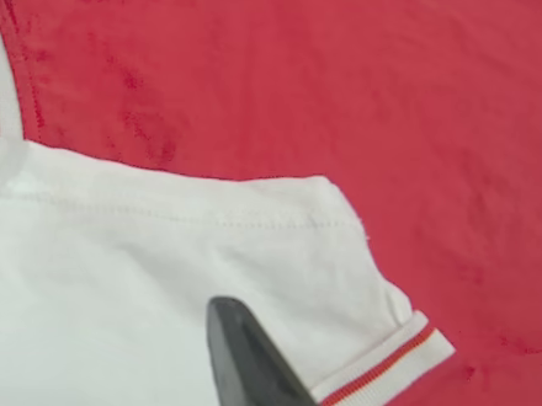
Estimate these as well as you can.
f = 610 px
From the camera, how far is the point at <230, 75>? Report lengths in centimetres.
about 24.5 cm
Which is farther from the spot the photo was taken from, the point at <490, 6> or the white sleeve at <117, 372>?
the point at <490, 6>
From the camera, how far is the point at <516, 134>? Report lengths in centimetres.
about 30.3 cm
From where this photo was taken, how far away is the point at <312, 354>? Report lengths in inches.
about 7.6 in
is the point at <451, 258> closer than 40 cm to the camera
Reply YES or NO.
YES
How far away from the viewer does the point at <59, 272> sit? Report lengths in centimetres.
about 17.1 cm
